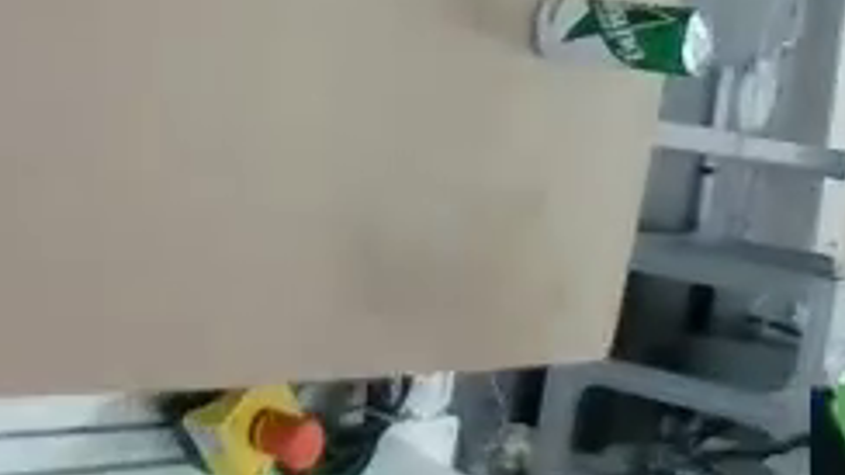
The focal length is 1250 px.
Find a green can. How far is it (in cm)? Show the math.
Pixel: (576, 29)
Edge pixels: (533, 25), (712, 44)
Size in the image = √((712 − 533)² + (44 − 25)²) = 180 px
Actual size ≈ 14.3 cm
Depth = focal length × actual size / size in the image = 1250 × 14.3 / 180 = 99.3 cm
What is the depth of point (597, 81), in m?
1.08
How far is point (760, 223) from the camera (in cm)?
392.6
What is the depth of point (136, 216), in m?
0.66
